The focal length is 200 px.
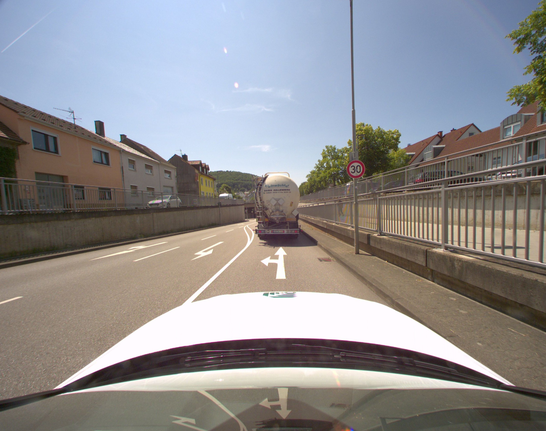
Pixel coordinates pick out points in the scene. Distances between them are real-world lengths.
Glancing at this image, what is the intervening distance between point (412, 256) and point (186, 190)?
156 feet

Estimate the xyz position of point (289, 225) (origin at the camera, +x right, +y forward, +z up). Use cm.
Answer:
(69, 1090, -57)

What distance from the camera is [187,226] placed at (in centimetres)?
2129

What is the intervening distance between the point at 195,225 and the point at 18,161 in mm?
13378

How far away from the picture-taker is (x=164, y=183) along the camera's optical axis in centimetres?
3093

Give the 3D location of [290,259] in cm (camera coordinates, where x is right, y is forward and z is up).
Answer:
(46, 698, -151)

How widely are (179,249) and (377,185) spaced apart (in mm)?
12468

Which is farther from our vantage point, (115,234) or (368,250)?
(115,234)

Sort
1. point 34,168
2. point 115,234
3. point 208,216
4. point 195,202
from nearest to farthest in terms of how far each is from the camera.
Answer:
point 115,234 < point 34,168 < point 195,202 < point 208,216

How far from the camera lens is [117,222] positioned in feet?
40.0

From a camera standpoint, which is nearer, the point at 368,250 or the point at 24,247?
the point at 368,250

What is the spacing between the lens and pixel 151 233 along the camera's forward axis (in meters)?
15.3

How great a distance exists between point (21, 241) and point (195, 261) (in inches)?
272

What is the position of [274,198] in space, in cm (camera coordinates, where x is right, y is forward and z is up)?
(-14, 1058, 82)

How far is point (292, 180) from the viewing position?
1096 centimetres

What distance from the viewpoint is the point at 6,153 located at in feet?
40.7

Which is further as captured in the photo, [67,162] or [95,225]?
[67,162]

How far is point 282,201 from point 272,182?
3.81 feet

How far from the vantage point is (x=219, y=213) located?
32533mm

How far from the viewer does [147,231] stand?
48.8 ft

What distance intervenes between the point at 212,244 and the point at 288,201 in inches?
182

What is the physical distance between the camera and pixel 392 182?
39.0ft

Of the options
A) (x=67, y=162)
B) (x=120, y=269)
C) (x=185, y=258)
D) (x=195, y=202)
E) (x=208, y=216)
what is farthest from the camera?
(x=208, y=216)
